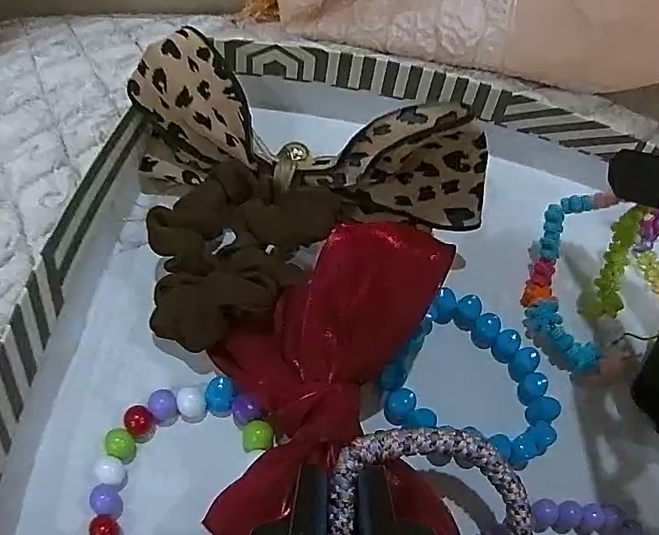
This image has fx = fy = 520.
From the striped tray at x=25, y=348 to the point at x=73, y=504 it is 4.9 centimeters.
The distance between the camera and the point at x=534, y=363 comes out to 16.8 centimeters.
For the point at x=491, y=360 versus the point at x=290, y=353, closer to the camera is the point at x=290, y=353.
